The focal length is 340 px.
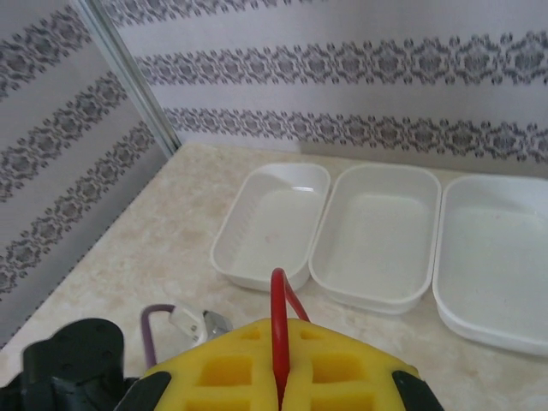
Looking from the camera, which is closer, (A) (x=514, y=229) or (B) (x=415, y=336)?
(B) (x=415, y=336)

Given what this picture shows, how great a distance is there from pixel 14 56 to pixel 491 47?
76.3 centimetres

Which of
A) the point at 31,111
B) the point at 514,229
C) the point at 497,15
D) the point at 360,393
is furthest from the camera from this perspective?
the point at 31,111

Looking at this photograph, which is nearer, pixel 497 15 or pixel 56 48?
pixel 497 15

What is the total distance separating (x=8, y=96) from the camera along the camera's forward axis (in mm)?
591

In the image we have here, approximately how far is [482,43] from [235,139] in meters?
0.526

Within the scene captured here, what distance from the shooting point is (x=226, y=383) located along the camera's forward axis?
7.2 cm

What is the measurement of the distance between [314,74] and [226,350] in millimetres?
586

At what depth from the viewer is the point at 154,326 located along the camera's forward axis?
21.68 inches

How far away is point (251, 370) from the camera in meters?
0.068

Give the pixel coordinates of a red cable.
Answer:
(277,291)

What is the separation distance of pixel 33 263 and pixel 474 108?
0.853 metres

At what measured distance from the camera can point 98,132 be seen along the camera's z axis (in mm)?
746

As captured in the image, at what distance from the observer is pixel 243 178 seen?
74.3 centimetres

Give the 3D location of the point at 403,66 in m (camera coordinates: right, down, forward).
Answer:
(0.198, -0.219, 0.512)

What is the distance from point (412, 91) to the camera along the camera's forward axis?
1.752 feet

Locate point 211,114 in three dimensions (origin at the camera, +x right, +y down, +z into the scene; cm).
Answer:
(-14.5, -22.0, 78.2)

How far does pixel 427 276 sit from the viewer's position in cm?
42.1
